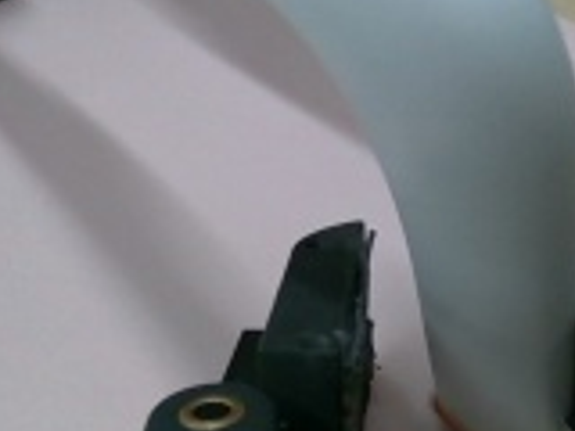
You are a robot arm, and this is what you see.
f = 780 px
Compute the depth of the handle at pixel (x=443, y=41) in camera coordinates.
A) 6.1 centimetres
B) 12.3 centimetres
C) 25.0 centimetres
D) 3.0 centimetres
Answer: A) 6.1 centimetres
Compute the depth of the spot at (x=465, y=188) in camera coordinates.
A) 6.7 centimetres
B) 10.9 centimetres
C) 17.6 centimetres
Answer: A) 6.7 centimetres
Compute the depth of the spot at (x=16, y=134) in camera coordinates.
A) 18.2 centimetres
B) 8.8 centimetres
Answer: A) 18.2 centimetres
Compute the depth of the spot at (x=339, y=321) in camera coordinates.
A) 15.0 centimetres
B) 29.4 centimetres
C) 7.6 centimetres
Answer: C) 7.6 centimetres
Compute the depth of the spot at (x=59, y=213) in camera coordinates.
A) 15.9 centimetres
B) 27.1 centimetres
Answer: A) 15.9 centimetres
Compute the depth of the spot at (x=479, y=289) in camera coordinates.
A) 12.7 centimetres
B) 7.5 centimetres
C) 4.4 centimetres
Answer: B) 7.5 centimetres
